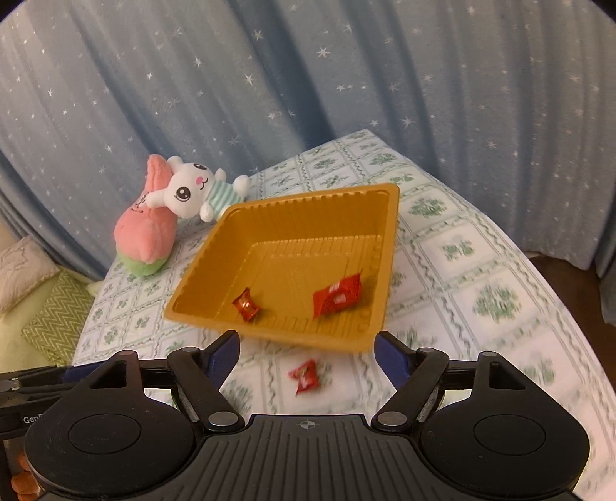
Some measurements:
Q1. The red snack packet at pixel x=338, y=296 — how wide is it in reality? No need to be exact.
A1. Roughly 3 centimeters.

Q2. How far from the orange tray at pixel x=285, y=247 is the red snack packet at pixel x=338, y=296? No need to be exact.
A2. Roughly 15 centimeters.

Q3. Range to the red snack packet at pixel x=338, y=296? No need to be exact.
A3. Roughly 31 centimeters.

